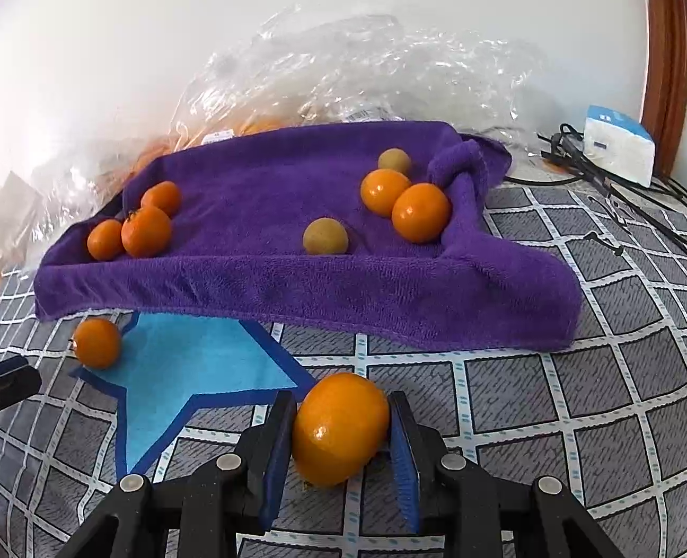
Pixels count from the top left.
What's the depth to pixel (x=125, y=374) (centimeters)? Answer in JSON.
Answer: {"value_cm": 15.2}
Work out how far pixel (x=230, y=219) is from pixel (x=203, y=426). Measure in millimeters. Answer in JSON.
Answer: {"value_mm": 166}
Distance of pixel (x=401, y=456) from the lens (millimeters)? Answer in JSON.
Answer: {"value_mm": 82}
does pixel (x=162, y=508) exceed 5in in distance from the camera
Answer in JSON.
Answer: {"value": false}
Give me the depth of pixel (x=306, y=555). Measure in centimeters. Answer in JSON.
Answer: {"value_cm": 8.1}
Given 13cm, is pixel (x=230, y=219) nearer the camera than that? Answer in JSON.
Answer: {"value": false}
